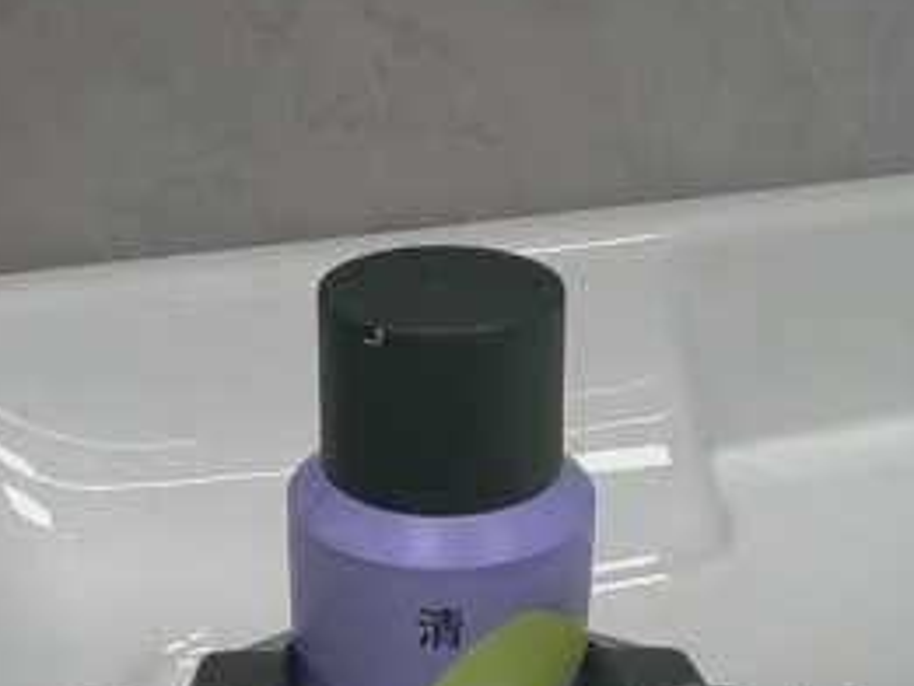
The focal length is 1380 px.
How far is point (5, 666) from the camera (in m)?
0.280
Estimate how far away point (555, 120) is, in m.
0.377
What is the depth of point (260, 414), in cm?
34.5
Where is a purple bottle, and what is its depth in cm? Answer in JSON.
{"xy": [439, 512], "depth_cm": 17.8}
